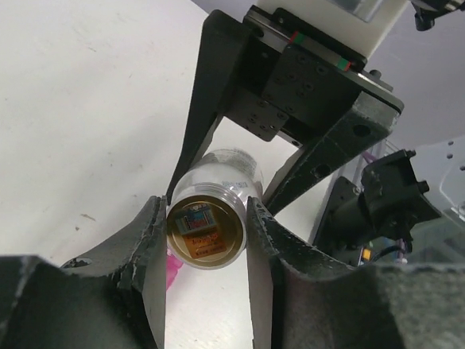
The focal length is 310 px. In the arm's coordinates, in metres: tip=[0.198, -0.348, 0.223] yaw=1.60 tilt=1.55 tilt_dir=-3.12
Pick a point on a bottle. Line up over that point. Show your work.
Bottle: at (206, 219)
Where the gripper would land: (211, 203)
Error right in the picture ~ -0.003 m
Error up in the picture ~ -0.010 m
Picture right, in the arm's axes = (cos(yaw), sin(yaw)) = (cos(1.60), sin(1.60)) = (-0.029, 1.000)
Picture up, in the arm's axes = (-sin(yaw), cos(yaw)) = (-1.000, -0.029)
Move = error right * picture right + error up * picture up = -0.003 * (-0.029, 1.000) + (-0.010) * (-1.000, -0.029) = (0.010, -0.003) m
Goal = tip + move = (0.198, -0.348) + (0.010, -0.003) = (0.208, -0.351) m
Distance to move = sqrt(0.010**2 + (-0.003)**2) = 0.010 m
Lined up already (within 0.02 m)? 0.010 < 0.02, so yes
